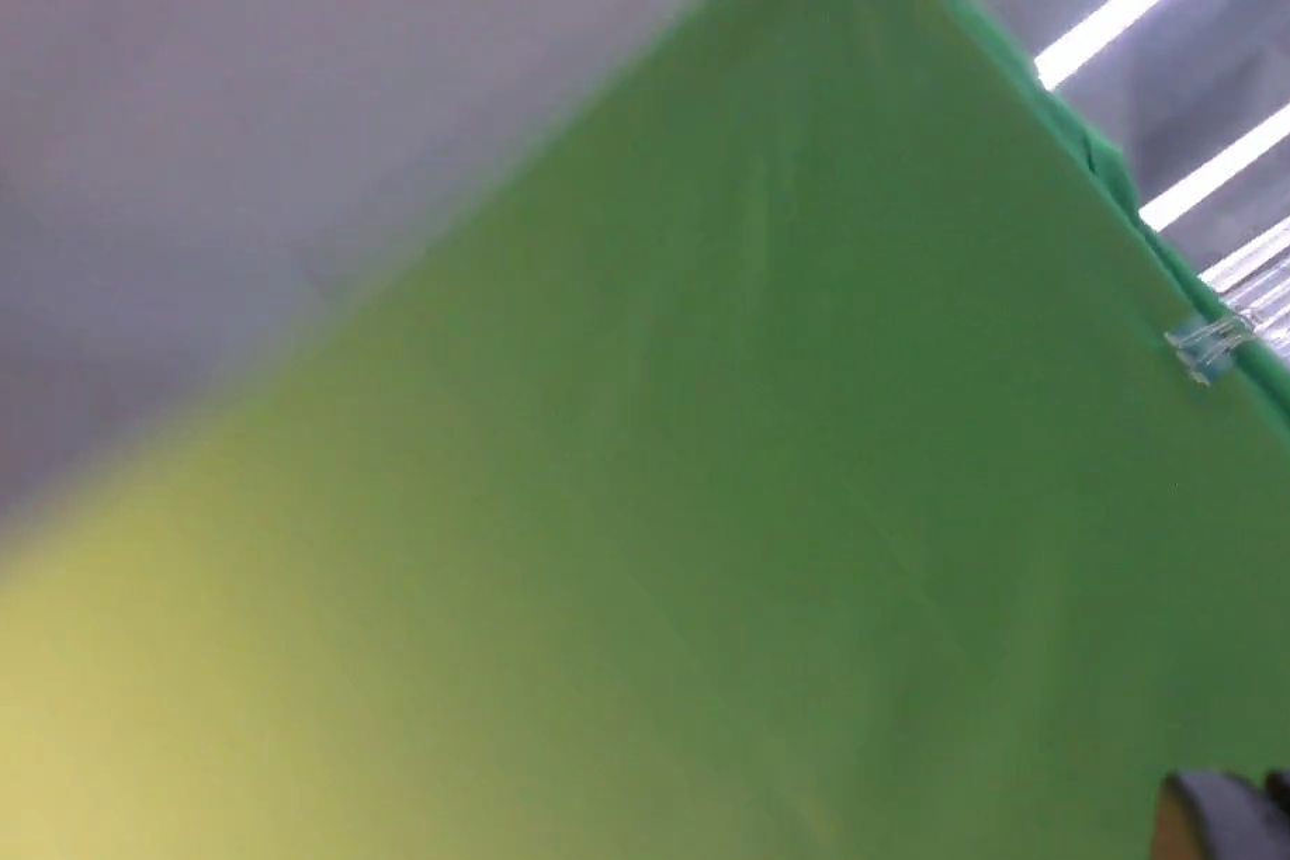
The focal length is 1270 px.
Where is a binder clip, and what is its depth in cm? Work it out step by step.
Pixel: (1203, 342)
Opposite edges: (1183, 363), (1243, 317)
Apparent size = sqrt((1243 - 1183)**2 + (363 - 317)**2) = 76 px
True size ~ 3.9 cm
Depth = focal length * true size / apparent size = 1270 * 3.9 / 76 = 65.2 cm
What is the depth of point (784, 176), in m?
0.703
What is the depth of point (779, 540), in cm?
69.3
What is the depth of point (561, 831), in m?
0.711
